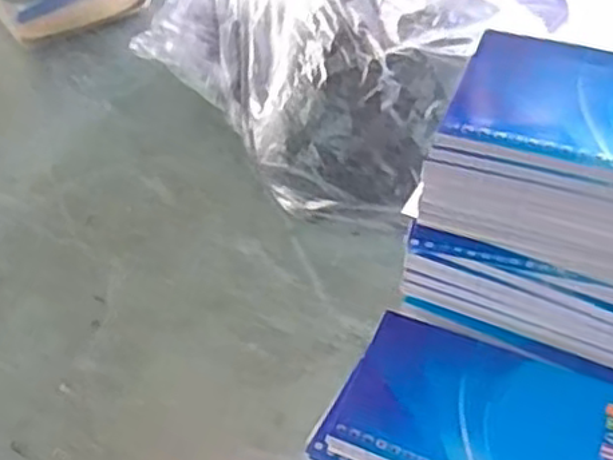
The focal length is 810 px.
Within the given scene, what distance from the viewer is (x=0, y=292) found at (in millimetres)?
524

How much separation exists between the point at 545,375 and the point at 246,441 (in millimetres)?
159

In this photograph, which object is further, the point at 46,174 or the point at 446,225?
the point at 46,174

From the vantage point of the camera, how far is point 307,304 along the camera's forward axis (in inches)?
20.37

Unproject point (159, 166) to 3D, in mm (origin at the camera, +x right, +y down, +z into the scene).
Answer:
(-112, -49, 615)

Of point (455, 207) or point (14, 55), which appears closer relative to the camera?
point (455, 207)

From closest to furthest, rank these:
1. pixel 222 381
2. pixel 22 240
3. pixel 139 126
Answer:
pixel 222 381
pixel 22 240
pixel 139 126

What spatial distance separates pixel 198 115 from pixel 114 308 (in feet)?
0.660

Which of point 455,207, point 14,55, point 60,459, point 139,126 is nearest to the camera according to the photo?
point 455,207

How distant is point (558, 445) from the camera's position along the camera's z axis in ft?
1.232

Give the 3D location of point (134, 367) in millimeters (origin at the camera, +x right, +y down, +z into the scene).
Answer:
(-105, 84, 484)

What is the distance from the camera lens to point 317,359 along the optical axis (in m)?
0.486

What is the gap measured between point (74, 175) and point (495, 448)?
38.1cm

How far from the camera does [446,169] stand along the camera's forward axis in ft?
1.222

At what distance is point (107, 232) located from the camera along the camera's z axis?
570 mm

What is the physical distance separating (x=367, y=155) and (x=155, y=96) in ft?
0.762

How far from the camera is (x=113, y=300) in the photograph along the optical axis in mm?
523

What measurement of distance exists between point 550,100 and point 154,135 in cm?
35.8

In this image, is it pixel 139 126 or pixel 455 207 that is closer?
pixel 455 207

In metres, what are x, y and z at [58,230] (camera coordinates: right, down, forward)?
(-0.179, 0.000, 0.569)

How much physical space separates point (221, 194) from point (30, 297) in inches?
6.12

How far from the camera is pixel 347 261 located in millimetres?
540

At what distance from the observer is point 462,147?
35.3cm
